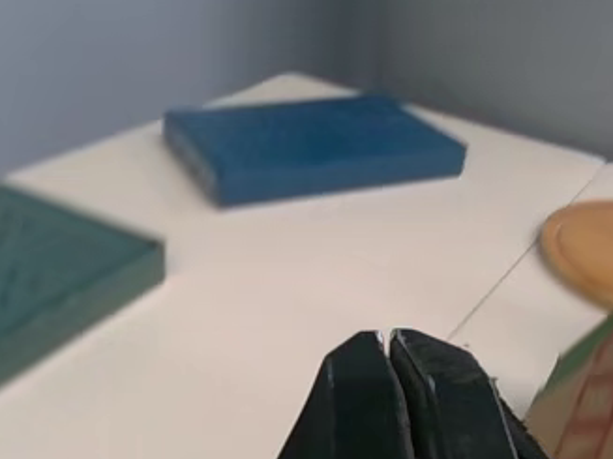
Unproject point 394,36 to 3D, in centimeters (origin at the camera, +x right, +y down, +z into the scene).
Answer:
(10.6, -22.9, 89.8)

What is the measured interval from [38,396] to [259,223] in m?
0.23

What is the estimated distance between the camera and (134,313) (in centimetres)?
45.7

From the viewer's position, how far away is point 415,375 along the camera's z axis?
0.08 meters

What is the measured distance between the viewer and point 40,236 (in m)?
0.47

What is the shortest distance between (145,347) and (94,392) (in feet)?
0.15

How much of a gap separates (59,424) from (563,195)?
47.2 centimetres

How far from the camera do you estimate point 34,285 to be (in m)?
0.43

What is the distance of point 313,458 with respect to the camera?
6.9 cm

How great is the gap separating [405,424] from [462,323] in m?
0.40

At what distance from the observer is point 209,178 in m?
0.59

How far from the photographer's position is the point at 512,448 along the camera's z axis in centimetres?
6.8

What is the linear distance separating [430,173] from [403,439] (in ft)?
1.97

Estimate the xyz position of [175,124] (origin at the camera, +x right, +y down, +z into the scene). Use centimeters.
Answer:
(-11.5, -9.1, 66.0)

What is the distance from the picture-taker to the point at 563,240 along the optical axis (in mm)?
548

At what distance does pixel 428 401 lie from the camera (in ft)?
0.24

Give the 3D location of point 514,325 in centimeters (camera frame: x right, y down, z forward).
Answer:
(13.4, 6.2, 46.7)

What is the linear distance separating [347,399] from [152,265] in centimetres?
41.3
